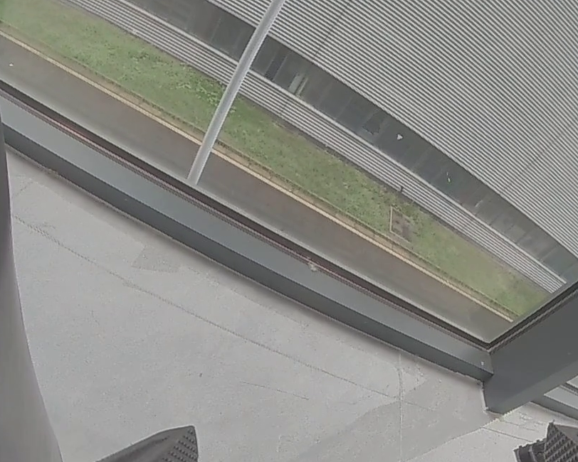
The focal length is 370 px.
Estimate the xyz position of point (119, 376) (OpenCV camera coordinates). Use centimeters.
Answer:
(-24.0, 19.6, 48.3)

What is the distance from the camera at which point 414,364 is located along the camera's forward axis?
0.740m

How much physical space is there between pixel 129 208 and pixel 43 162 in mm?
190

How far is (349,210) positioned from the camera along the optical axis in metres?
0.677

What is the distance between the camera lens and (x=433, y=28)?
46.2 cm

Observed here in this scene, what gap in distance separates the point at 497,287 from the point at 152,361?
2.241 ft

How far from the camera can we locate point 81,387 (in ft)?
1.467

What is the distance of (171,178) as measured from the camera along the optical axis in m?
0.706

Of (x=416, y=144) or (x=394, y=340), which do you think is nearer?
(x=416, y=144)

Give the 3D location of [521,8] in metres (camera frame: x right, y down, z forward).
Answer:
(0.310, -0.324, 0.409)

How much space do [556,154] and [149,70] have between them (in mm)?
700

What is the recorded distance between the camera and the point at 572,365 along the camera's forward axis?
58.6cm

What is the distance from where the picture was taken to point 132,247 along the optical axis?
632 mm

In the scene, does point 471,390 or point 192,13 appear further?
point 471,390

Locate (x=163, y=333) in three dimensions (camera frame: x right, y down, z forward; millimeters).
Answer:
(-196, 154, 556)

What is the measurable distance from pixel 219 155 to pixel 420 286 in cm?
48.6

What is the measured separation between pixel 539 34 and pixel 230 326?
0.669m

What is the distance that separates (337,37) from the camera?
0.505 metres

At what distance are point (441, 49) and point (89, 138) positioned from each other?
2.082 ft

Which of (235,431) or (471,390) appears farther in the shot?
(471,390)

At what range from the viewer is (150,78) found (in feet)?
1.972
